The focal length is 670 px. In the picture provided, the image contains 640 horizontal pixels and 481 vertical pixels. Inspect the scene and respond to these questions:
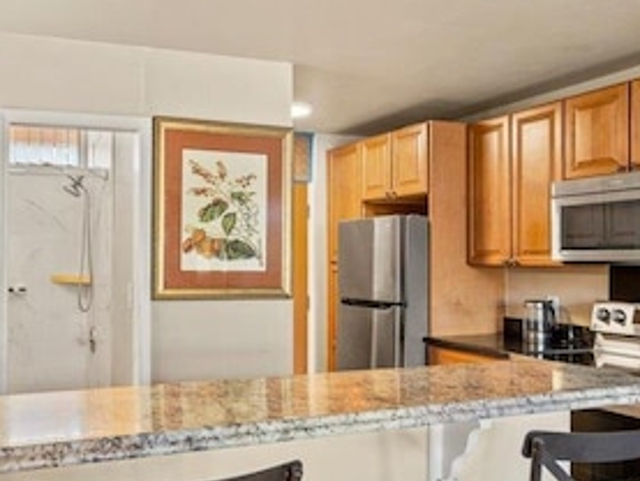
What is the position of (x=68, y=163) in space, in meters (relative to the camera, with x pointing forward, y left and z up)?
(3.83, 1.50, 0.46)

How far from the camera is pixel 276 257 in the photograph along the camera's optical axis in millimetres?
3501

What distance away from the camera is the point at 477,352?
3933mm

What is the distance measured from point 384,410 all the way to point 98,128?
2.30 metres

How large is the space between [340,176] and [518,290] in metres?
1.51

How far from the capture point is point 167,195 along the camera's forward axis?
10.5ft

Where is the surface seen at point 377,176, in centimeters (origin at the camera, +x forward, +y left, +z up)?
(475, -36, 43)

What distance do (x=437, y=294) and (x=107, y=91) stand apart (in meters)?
2.35

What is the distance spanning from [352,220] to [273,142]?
1.41 m

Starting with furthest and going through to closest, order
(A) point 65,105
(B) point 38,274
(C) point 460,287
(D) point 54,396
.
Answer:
(C) point 460,287 > (B) point 38,274 > (A) point 65,105 > (D) point 54,396

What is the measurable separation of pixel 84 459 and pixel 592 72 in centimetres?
365

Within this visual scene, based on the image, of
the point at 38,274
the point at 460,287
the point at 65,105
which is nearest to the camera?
the point at 65,105

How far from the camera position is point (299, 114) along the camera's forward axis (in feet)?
15.2

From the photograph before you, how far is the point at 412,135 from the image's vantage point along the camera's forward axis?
174 inches

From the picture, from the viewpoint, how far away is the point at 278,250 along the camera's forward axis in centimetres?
351

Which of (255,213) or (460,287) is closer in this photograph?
(255,213)

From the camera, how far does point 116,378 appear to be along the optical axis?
3539mm

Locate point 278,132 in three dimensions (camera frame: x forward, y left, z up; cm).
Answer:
(354, 24, 56)

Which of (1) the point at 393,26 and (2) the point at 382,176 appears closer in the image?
(1) the point at 393,26

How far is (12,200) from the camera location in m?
3.64

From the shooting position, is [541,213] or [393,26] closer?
[393,26]

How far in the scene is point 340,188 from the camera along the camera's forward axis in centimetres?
517

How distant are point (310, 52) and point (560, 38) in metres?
1.13
